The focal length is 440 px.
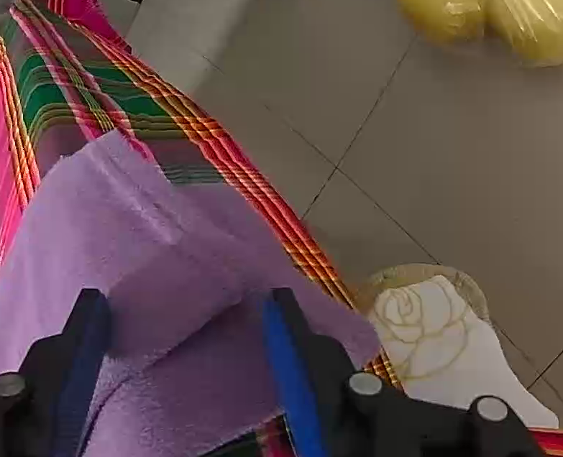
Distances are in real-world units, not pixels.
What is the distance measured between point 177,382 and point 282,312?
0.03 m

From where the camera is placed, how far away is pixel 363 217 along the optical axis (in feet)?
2.93

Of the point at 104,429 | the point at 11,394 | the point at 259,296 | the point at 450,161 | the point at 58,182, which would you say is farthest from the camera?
the point at 450,161

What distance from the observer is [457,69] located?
0.76 metres

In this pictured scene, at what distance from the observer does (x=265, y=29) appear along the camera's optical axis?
1162mm

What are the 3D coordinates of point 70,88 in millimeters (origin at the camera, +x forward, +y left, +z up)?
(238, 128, 86)

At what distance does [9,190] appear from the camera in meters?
0.23

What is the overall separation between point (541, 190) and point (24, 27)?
76.4 cm

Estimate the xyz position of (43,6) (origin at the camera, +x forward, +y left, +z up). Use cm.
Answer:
(44.1, 28.9, 27.9)

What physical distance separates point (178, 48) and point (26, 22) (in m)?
1.19

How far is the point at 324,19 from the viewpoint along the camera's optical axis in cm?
100.8

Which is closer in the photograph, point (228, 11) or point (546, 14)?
point (546, 14)

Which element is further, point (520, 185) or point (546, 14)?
point (520, 185)

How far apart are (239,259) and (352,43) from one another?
3.075 ft

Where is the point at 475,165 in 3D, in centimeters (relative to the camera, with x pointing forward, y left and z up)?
(73.4, -35.3, 10.2)

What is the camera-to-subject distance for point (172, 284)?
120 mm

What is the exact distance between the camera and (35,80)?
24.7 cm

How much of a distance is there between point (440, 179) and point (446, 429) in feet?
2.50

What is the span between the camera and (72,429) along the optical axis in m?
0.07

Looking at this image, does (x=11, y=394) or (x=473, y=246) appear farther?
(x=473, y=246)

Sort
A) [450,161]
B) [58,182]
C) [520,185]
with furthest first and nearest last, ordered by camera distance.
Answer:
1. [450,161]
2. [520,185]
3. [58,182]

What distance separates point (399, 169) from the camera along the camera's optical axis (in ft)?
2.78

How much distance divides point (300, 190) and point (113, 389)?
0.93 m
